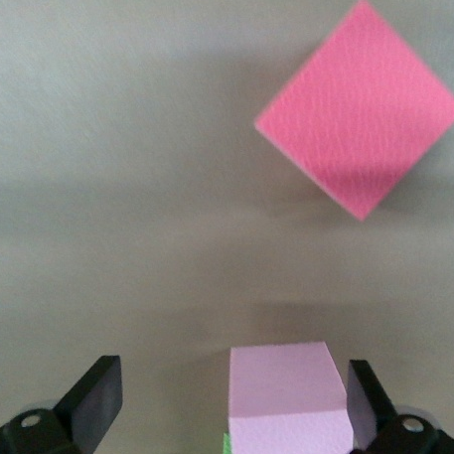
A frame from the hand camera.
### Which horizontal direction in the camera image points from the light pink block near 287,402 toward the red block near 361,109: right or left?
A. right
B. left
A. right

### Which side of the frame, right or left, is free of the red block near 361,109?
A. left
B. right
A. left

